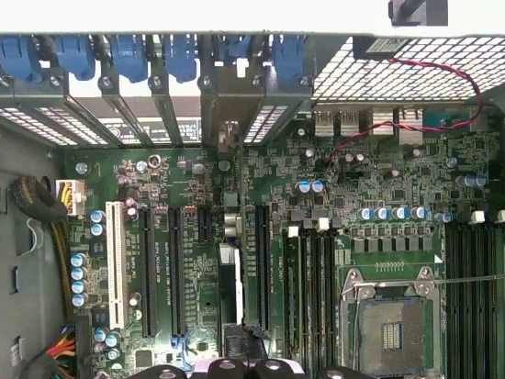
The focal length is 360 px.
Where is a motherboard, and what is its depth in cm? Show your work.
Pixel: (287, 240)
Edge pixels: (73, 269), (498, 264)
Size in the image = √((498 - 73)² + (269 - 264)²) = 425 px
True size ≈ 31.1 cm
Depth = focal length · true size / size in the image = 360 · 31.1 / 425 = 26.3 cm
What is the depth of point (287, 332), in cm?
26.2
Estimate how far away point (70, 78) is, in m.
0.14
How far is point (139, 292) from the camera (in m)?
0.26
